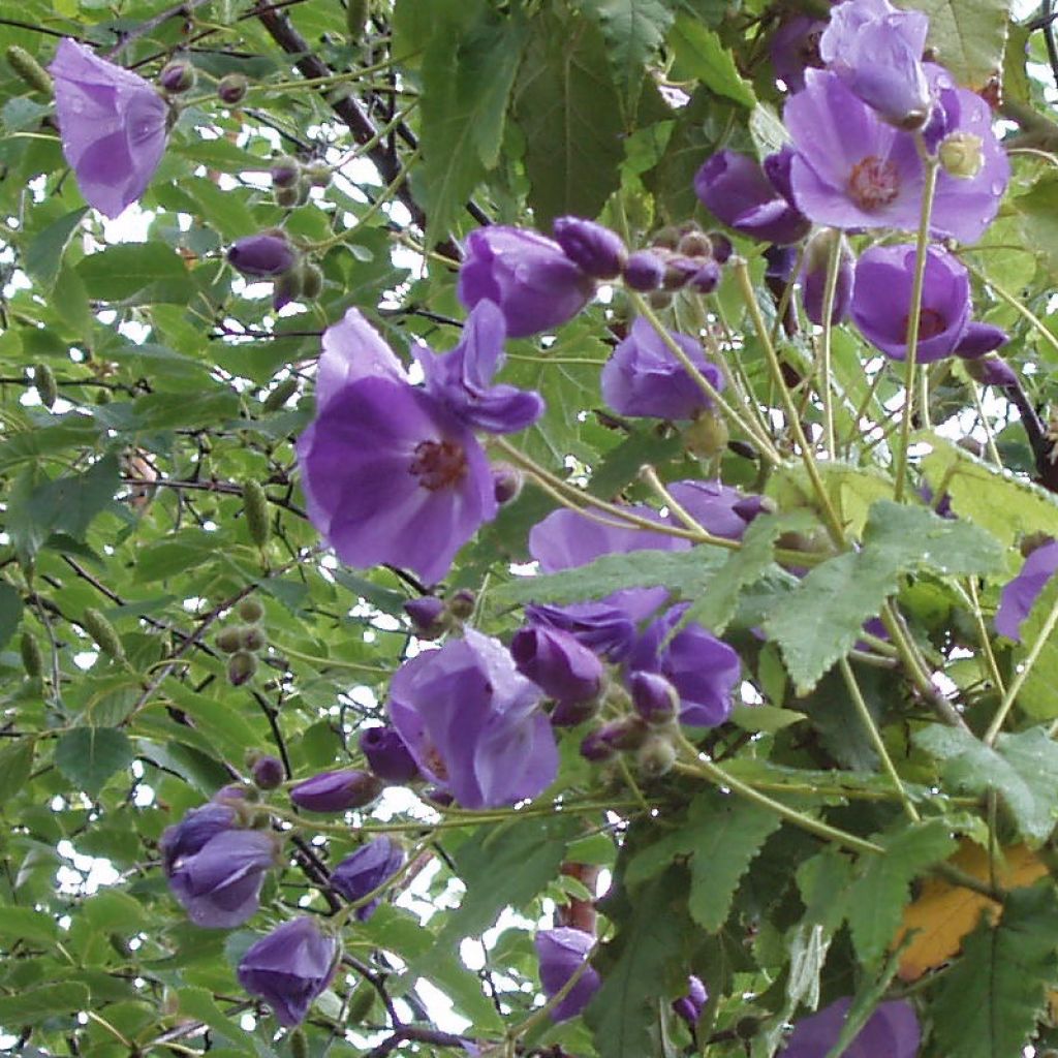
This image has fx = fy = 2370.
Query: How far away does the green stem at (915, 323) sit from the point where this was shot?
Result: about 634 millimetres
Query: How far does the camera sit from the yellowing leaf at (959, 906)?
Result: about 670 millimetres
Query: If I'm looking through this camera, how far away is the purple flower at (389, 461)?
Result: about 635 millimetres
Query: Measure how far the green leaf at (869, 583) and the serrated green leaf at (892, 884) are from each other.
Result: about 77 millimetres
